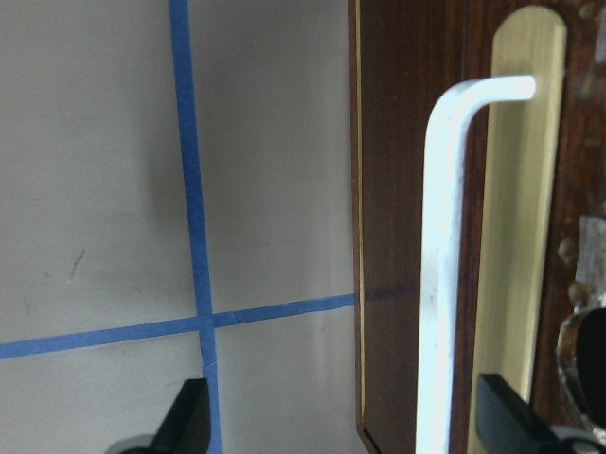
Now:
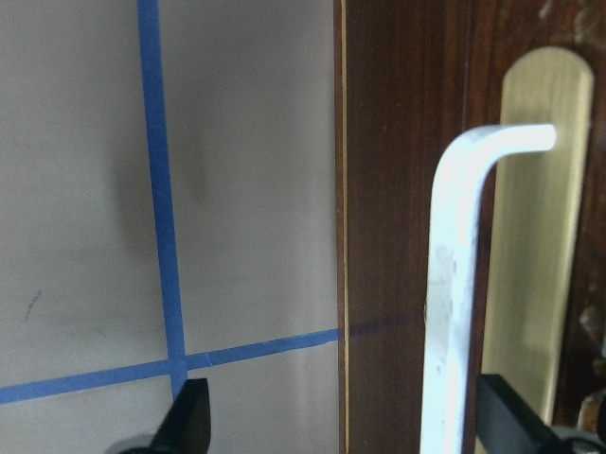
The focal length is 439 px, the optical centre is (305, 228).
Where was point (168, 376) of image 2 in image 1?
[196, 332]
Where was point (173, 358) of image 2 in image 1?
[201, 316]
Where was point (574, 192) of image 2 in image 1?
[550, 135]
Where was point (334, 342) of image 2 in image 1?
[351, 306]
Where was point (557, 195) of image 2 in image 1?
[537, 139]
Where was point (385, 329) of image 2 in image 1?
[397, 289]
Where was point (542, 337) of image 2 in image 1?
[526, 270]
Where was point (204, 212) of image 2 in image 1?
[229, 181]
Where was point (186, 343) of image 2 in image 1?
[213, 302]
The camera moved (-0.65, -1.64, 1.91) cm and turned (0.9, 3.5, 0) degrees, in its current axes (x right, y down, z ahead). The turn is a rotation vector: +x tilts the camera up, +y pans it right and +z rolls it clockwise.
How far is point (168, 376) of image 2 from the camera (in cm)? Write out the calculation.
Same point in image 1: (196, 332)
Lens distortion: small
With the camera's turn undone = (196, 332) rotated by (-0.9, -3.5, 0) degrees = (167, 341)
Disparity in y = 341 - 376 = -35 px
Pixels from centre = 341 - 228 = 113 px
Depth = (focal length * move down - pixels from centre * move ahead) / disparity = (439 * (-1.64) - 113 * 1.91) / (-35) = (-719.96 - 215.83) / (-35) = -935.79 / (-35) = 26.7 cm
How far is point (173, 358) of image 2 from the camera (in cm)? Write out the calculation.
Same point in image 1: (201, 316)
Lens distortion: small
With the camera's turn undone = (201, 316) rotated by (-0.9, -3.5, 0) degrees = (172, 325)
Disparity in y = 325 - 358 = -33 px
Pixels from centre = 325 - 228 = 97 px
Depth = (focal length * move down - pixels from centre * move ahead) / disparity = (439 * (-1.64) - 97 * 1.91) / (-33) = (-719.96 - 185.27) / (-33) = -905.23 / (-33) = 27.4 cm
